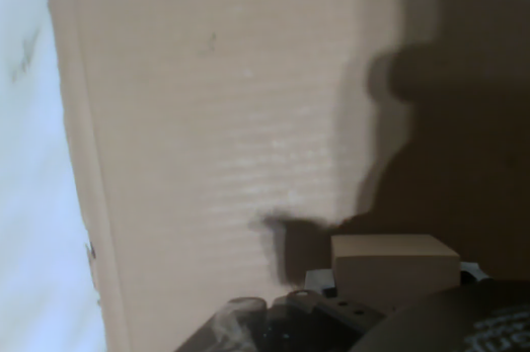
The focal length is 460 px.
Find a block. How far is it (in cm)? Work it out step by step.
Position in the image: (394, 265)
Endpoints: (333, 274), (459, 274)
Apparent size = 459 - 333 = 126 px
Real size ≈ 4.5 cm
Depth = focal length · real size / apparent size = 460 · 4.5 / 126 = 16.4 cm
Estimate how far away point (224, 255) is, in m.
0.25
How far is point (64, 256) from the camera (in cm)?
25.2
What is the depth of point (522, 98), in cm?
23.6
